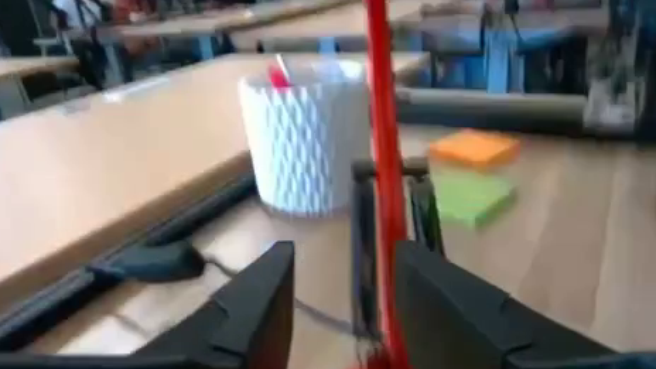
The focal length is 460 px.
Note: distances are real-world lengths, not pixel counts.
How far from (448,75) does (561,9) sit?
2.028 feet

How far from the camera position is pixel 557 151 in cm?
52.1

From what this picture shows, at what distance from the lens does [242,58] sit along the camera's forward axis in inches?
60.86

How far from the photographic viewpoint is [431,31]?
2109 millimetres

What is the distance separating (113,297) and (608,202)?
16.74 inches

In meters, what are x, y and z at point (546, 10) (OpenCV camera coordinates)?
(0.867, -0.691, 1.841)

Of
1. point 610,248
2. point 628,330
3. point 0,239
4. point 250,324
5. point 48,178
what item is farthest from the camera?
point 48,178

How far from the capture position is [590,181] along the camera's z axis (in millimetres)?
450

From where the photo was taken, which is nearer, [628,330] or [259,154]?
[628,330]

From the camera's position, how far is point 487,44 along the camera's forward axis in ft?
6.588

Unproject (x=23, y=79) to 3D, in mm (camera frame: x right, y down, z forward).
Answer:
(-1301, -446, 1879)

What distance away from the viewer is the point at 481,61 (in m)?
2.133

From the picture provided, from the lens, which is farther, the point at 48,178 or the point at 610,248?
the point at 48,178

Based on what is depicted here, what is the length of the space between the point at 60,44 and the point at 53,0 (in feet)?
1.192

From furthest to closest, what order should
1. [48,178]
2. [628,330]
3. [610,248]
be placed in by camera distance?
[48,178], [610,248], [628,330]

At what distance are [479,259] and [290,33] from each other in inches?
81.20

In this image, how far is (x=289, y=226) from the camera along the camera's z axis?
0.427 m

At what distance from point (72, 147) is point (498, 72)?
1794mm

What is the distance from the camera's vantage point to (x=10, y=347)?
306mm

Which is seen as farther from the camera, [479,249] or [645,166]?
[645,166]

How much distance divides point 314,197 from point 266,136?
7.1 centimetres

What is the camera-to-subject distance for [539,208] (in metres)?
0.412

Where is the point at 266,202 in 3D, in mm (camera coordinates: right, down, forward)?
(-61, 18, 452)
